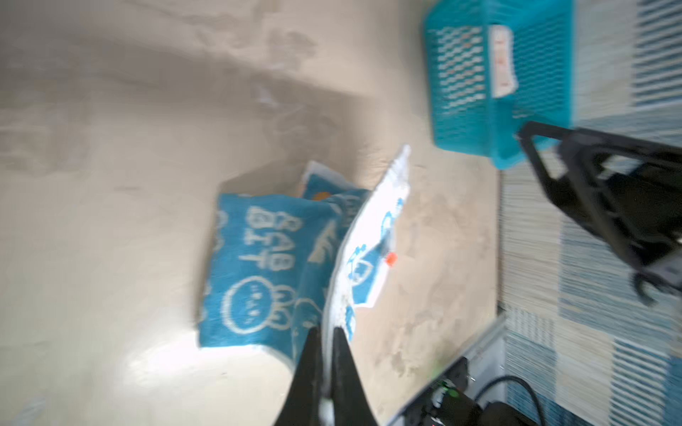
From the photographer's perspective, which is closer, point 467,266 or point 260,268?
point 260,268

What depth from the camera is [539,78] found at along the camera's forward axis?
0.491 m

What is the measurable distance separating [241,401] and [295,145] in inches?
10.48

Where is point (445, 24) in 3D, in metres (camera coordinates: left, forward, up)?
(-0.165, 0.333, 0.237)

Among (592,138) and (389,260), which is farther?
(389,260)

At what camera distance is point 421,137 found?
39.1 cm

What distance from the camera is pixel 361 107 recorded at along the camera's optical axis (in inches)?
12.52

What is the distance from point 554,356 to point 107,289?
33.04 inches

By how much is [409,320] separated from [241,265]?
309 mm

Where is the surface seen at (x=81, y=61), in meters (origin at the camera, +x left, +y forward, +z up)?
(0.180, 0.174, 0.099)

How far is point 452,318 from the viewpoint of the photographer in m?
0.481

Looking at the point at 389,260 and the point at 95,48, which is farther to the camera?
the point at 389,260

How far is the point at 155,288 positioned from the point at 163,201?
72 mm

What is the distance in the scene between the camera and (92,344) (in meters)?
0.188

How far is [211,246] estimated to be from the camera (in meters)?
0.230

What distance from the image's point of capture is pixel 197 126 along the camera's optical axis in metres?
0.217

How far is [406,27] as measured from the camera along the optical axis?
356 millimetres

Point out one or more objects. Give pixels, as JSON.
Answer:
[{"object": "teal basket", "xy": [498, 74]}]
